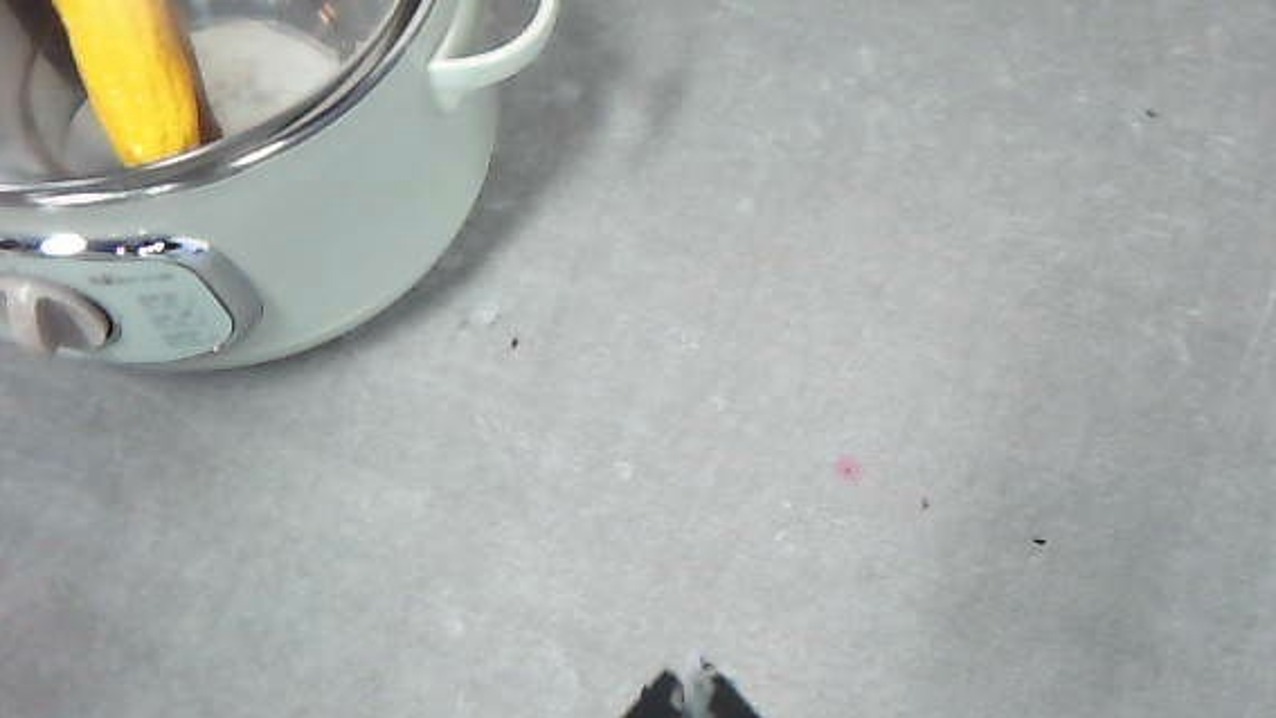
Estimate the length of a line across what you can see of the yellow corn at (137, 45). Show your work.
True span: about 4.0 cm
Opposite edges: (80, 70), (179, 28)
Span in the image = sqrt((179 - 80)^2 + (70 - 28)^2) = 108 px
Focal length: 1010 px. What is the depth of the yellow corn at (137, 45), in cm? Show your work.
Depth = focal length * true span / span in the image = 1010 * 4.0 / 108 = 37.4 cm
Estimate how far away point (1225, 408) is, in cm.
48.4
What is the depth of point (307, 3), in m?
0.45
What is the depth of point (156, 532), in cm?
41.6
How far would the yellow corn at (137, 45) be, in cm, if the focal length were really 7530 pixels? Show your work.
Depth = focal length * true span / span in the image = 7530 * 4.0 / 108 = 278.9 cm
